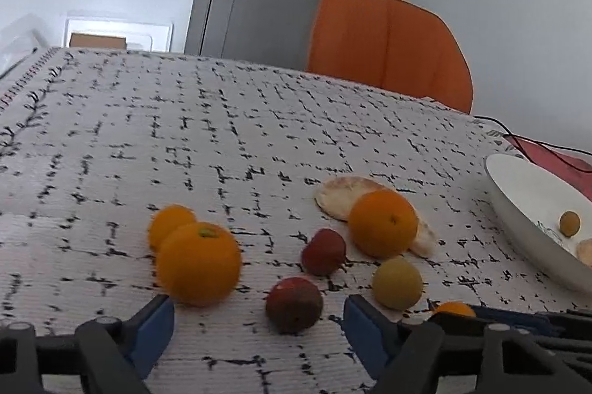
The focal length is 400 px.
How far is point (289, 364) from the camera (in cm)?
16.3
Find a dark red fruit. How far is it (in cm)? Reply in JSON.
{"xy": [295, 304], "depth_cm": 17.0}
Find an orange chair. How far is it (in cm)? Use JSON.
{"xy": [389, 45], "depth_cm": 83.8}
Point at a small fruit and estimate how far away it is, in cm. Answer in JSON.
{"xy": [569, 223], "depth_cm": 32.5}
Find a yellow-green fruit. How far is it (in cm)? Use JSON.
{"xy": [397, 282], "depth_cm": 19.7}
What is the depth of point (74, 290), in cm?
16.4
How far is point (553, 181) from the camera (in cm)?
36.9
